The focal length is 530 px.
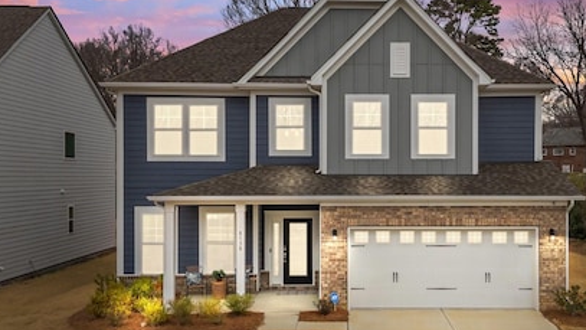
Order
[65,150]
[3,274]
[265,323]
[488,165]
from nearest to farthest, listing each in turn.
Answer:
[265,323] → [488,165] → [3,274] → [65,150]

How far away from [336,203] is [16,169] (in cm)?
1218

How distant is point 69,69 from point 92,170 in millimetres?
4417

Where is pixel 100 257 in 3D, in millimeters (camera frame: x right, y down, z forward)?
(-8410, 4089, 24319)

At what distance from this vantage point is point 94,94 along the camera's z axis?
24.5m

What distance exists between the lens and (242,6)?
1452 inches

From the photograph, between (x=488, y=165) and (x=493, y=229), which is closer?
(x=493, y=229)

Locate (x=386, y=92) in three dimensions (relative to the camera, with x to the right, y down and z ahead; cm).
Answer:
(267, -204, 1477)

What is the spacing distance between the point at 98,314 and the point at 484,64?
44.8ft

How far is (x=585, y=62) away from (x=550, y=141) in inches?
1429

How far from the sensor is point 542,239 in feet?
42.3

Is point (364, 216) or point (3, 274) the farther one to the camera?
point (3, 274)

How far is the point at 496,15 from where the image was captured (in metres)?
36.5

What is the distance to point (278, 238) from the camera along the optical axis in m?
16.2

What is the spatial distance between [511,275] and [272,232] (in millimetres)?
7080

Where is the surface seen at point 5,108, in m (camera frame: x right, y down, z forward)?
(-9.50, -1.85, 18.96)

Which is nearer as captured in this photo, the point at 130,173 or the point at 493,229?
the point at 493,229

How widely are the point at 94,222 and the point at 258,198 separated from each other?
1366 centimetres

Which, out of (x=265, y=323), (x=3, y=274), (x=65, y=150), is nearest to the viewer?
(x=265, y=323)

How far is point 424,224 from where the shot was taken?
43.7 feet

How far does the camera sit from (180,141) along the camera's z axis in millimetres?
16988

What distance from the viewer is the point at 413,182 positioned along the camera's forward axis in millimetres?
14109

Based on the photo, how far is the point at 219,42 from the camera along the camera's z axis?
1934 centimetres
